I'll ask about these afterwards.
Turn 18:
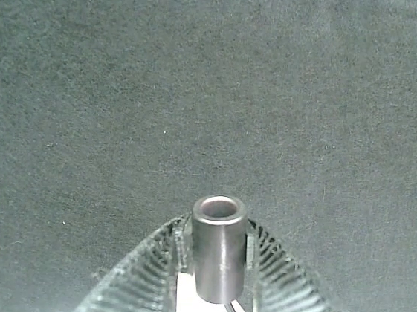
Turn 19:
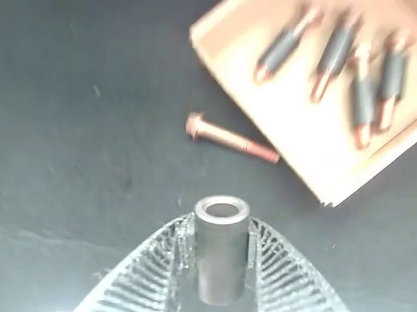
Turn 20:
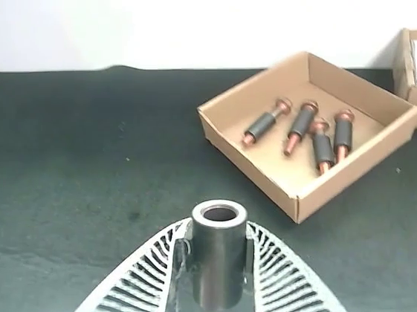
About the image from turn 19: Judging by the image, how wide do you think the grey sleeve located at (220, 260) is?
~0.019 m
